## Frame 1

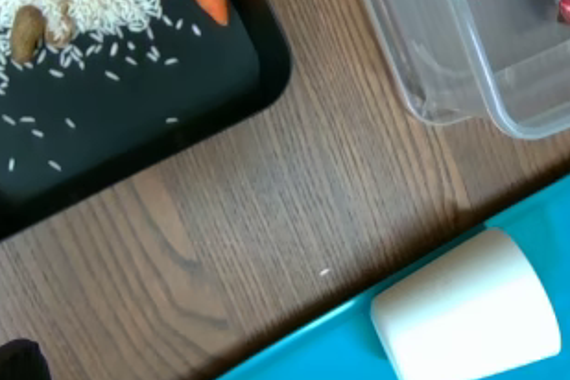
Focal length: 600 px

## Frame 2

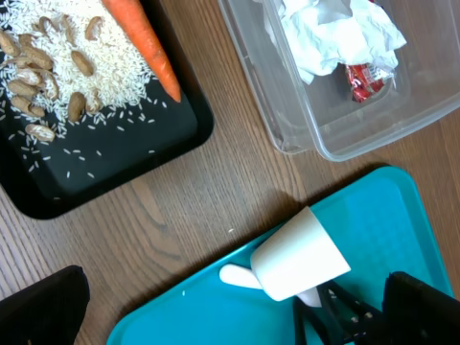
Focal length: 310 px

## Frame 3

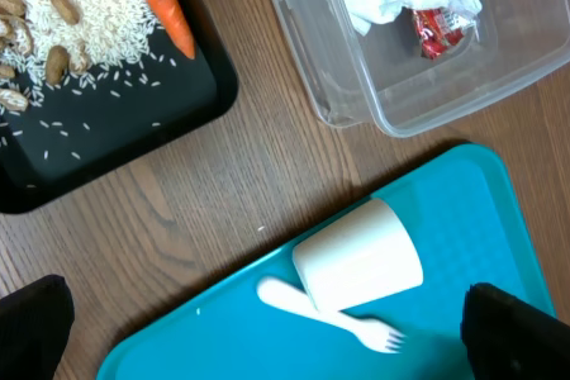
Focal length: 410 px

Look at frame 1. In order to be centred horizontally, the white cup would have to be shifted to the left.
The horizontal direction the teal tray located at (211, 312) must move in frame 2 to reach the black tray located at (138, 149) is left.
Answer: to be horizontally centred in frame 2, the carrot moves right.
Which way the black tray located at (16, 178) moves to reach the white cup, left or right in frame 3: right.
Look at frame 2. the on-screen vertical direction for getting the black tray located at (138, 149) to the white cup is down
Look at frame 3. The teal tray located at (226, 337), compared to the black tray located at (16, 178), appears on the right side in the image.
